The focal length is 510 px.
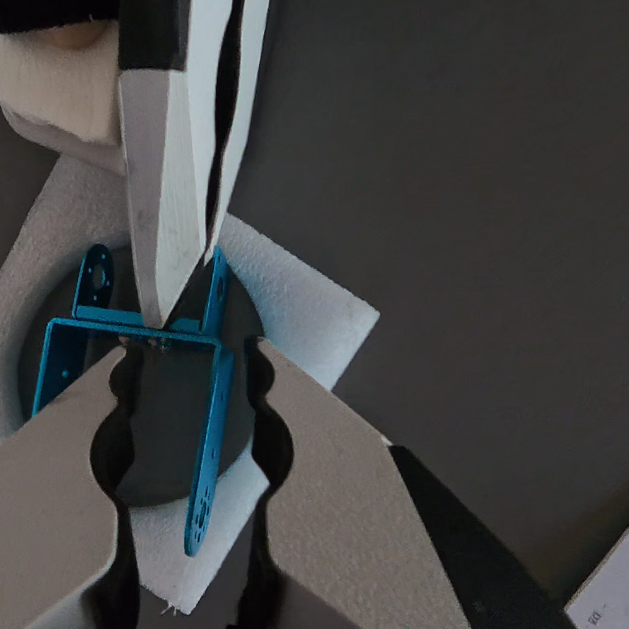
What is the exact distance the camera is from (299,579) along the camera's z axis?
6.7cm

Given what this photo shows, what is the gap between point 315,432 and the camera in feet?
0.323

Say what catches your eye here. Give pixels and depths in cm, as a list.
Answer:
- dark grey table [446, 178]: 18.1 cm
- white foam sheet [302, 309]: 16.7 cm
- blue metal bracket assembly [210, 440]: 13.5 cm

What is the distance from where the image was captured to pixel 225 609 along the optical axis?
0.536ft

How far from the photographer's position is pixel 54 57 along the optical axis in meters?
0.121

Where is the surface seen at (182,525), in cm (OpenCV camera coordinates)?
(-4.6, 7.4, 16.3)

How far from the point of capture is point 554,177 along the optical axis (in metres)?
0.182

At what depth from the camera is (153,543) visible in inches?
6.31

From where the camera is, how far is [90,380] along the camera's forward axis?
10.5cm

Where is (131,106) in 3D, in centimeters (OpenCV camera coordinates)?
(-4.1, -4.5, 11.4)

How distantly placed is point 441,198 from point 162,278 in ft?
0.310

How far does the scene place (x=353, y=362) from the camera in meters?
0.174
